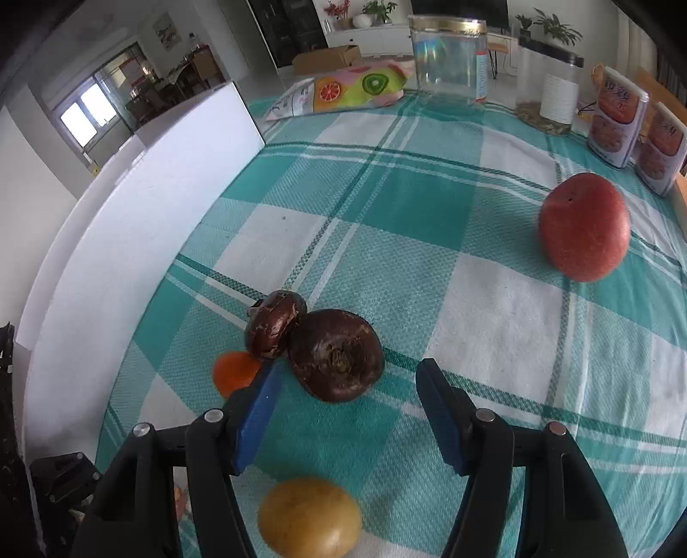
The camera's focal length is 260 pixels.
Range to pixel (346,396)? Answer in m. A rough figure will do. Number only.
Answer: 0.12
What's the depth to the orange at (235,372)? Answer in m. A rough figure will do. Number only.
Answer: 0.13
Looking at this photo, is the yellow fruit at (309,517) farther from the camera than pixel (288,466)? Answer yes or no.
Answer: no
